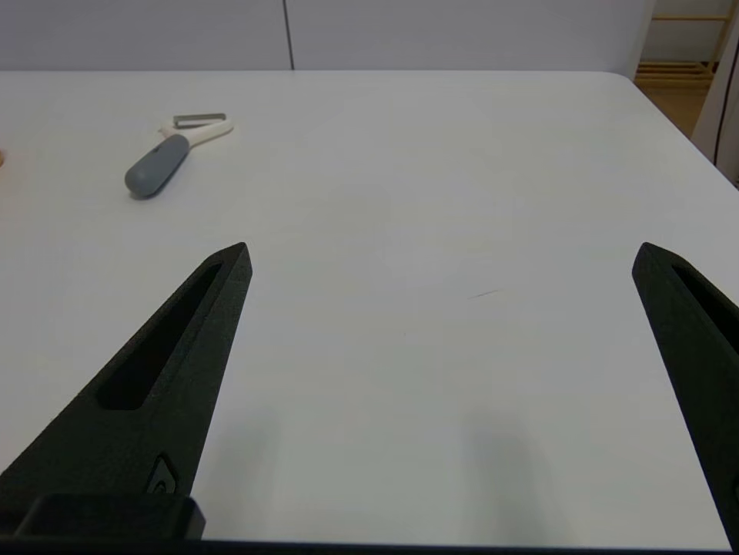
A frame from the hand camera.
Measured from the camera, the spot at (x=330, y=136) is 453 millimetres away.
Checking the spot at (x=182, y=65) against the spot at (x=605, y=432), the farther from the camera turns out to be the spot at (x=182, y=65).
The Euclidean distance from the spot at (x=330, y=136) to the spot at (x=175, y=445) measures 399 millimetres.
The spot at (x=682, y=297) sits 100 millimetres from the camera.
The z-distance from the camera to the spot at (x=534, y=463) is 196 millimetres.
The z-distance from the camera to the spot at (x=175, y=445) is 86 millimetres.
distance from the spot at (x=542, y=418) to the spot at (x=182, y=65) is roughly 598 millimetres
